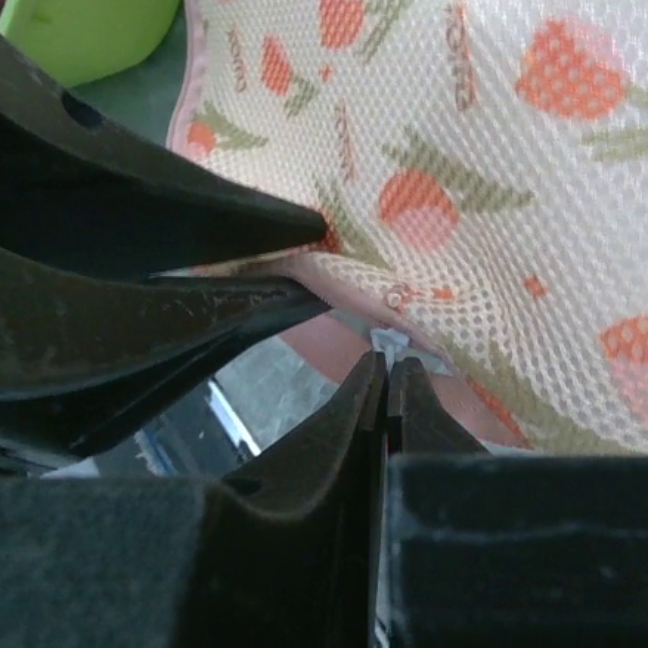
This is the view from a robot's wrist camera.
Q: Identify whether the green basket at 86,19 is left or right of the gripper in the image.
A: left
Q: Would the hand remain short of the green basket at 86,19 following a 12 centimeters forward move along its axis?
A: yes
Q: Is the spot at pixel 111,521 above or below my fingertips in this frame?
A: below
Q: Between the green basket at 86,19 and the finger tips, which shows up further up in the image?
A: the green basket at 86,19
